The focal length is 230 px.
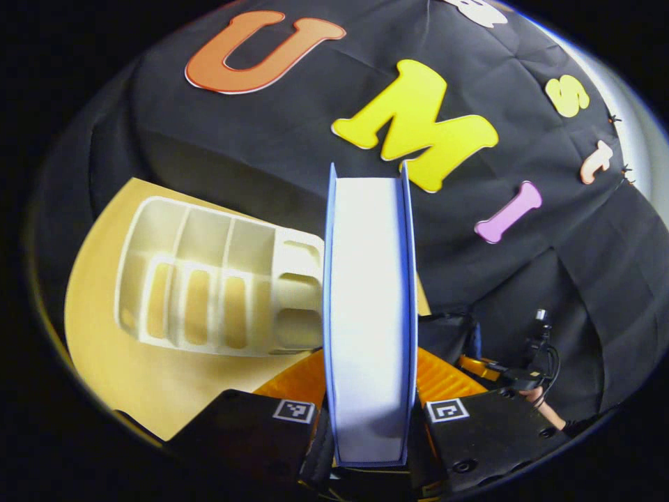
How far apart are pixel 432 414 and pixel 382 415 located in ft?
0.107

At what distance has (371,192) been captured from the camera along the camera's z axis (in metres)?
0.110

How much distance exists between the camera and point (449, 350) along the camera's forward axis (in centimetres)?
35.9

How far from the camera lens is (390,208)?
10.6 cm

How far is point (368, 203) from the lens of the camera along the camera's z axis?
0.108m

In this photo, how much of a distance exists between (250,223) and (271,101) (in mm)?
293

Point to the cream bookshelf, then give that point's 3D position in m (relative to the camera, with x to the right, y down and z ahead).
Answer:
[207,286], at (-0.275, 0.081, 0.410)

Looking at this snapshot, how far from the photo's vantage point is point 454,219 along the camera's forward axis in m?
0.620

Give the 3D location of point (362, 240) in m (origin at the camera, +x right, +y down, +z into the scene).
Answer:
(0.013, -0.005, 0.103)

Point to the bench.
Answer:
[130,376]

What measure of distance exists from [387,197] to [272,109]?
0.426m

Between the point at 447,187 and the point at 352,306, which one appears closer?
the point at 352,306

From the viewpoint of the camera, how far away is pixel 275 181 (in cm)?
51.1

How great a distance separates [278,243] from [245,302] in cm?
18.1

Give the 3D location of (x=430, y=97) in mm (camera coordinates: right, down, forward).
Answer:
(185, -382, 334)

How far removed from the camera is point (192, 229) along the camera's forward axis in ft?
1.116

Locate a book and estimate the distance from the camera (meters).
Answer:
(369,307), 0.093 meters

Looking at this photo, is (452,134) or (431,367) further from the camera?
(452,134)

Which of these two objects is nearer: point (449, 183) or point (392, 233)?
point (392, 233)

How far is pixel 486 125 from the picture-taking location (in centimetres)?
36.4
